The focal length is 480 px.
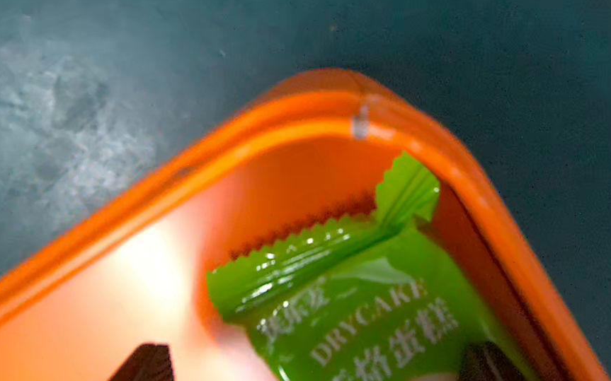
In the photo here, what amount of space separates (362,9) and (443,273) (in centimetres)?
5.7

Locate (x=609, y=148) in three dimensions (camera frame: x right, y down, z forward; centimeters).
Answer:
(7.3, -1.0, 11.7)

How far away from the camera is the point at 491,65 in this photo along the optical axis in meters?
0.112

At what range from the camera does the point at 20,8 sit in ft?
0.351

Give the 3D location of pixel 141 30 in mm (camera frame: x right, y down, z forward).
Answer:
(-39, -36, 109)

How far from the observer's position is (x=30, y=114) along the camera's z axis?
11.3cm

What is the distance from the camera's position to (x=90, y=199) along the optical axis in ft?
0.388

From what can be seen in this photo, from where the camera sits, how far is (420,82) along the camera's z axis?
11.3 cm

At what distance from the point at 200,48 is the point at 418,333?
2.92 inches

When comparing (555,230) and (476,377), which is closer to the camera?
(476,377)

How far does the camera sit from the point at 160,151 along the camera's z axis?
0.116 m

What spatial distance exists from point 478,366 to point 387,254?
0.083 ft

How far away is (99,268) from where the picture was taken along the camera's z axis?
0.113 meters

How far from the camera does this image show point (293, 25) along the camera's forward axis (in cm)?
10.9

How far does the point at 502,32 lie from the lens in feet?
0.361

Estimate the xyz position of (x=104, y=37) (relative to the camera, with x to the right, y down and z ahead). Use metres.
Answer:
(-0.048, -0.035, 0.109)

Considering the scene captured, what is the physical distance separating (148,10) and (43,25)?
0.026 metres

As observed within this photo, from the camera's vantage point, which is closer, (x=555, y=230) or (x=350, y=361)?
(x=350, y=361)

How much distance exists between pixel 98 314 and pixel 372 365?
0.217 ft

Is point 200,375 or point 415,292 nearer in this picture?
point 415,292
